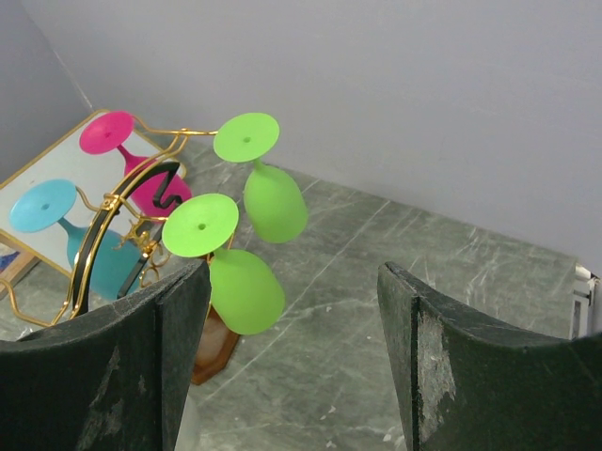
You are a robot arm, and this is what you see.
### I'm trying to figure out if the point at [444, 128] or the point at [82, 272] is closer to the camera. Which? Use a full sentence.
For the point at [444, 128] versus the point at [82, 272], closer to the camera is the point at [82, 272].

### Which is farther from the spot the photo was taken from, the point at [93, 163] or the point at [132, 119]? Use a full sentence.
When the point at [93, 163] and the point at [132, 119] are compared by camera distance, the farther is the point at [93, 163].

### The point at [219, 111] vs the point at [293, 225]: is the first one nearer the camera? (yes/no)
no

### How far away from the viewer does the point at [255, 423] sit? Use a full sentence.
The point at [255, 423] is at a depth of 496 mm.

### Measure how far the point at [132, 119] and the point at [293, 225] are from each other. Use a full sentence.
The distance separating the point at [132, 119] and the point at [293, 225] is roughly 250 mm.

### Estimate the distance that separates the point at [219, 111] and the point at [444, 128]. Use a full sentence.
Measured point to point, the point at [219, 111] and the point at [444, 128] are 444 mm apart.

